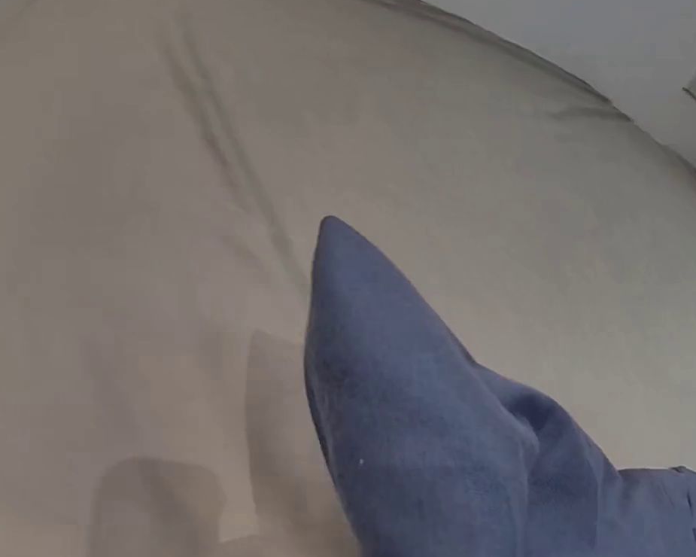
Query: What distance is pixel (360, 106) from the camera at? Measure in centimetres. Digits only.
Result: 40.4
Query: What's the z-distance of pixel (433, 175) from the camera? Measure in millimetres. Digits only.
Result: 355
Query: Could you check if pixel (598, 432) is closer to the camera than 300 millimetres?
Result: Yep
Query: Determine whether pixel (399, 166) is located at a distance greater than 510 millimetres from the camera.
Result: Nope
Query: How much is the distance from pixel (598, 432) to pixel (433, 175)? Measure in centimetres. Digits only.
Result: 24.1
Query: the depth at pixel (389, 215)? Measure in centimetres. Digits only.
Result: 29.5
